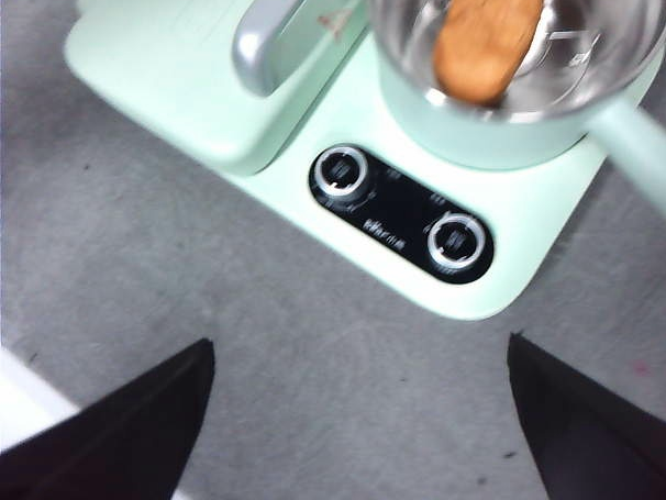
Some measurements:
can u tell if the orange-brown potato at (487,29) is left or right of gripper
right
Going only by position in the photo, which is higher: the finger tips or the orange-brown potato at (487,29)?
In the photo, the orange-brown potato at (487,29) appears higher than the finger tips.
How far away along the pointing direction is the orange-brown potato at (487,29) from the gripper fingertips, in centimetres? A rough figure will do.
Roughly 17 cm ahead of the tips.
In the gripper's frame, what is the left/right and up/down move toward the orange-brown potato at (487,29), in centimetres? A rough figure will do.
Go 6 cm to the right and 8 cm up.
